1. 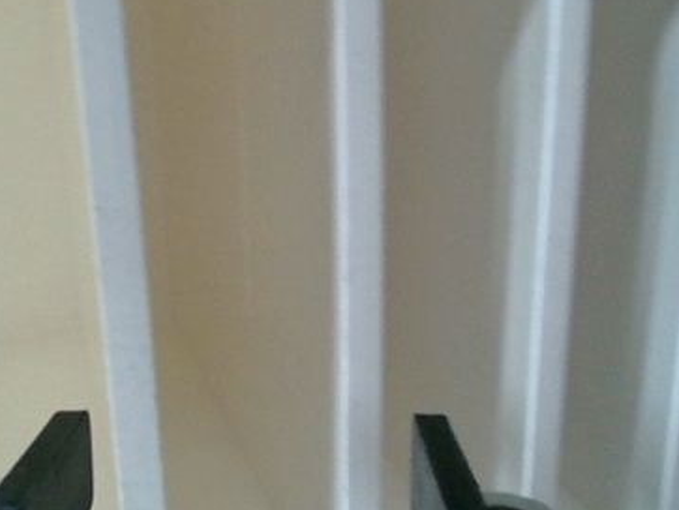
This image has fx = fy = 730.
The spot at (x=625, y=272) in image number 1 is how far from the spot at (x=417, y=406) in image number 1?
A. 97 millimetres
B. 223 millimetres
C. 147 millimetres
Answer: A
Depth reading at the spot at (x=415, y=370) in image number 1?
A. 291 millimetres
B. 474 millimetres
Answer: A
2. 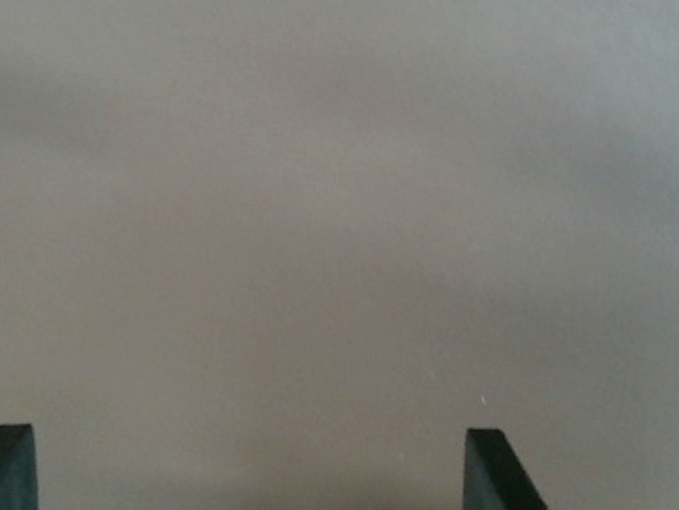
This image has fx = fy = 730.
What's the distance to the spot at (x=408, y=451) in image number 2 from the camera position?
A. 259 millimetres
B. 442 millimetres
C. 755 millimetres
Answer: B
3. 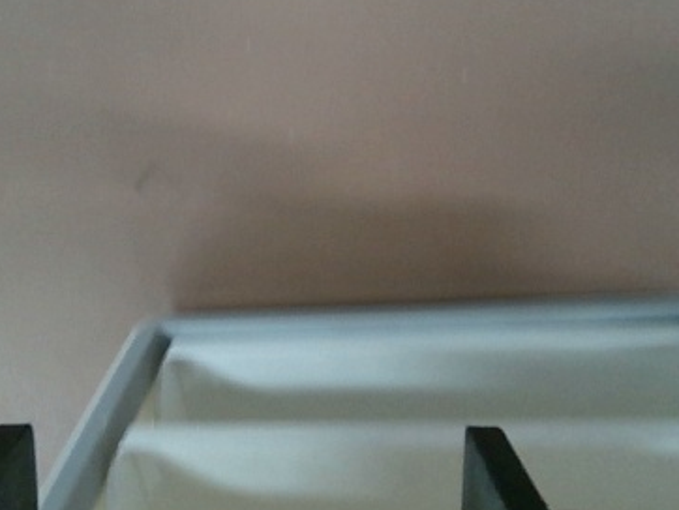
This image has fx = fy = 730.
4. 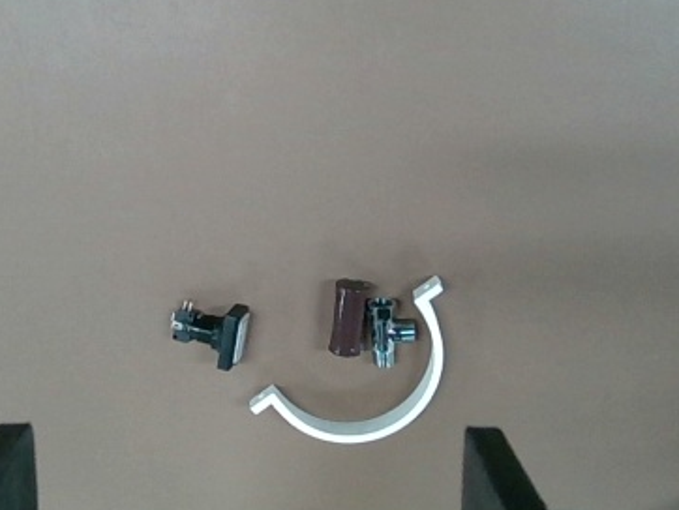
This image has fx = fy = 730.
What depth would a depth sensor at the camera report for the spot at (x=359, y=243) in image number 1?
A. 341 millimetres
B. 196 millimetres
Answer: B
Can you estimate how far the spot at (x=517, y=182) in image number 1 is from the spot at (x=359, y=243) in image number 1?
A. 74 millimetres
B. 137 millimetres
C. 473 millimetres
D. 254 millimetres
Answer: A
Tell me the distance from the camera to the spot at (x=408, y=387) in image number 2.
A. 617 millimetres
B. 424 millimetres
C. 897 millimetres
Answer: B
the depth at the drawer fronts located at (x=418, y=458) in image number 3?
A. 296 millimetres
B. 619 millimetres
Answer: A
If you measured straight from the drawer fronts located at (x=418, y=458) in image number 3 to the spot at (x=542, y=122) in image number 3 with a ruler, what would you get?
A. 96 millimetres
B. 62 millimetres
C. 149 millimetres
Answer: C
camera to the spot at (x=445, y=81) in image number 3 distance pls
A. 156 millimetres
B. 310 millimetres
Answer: B
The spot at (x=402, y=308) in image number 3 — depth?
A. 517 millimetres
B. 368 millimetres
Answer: B
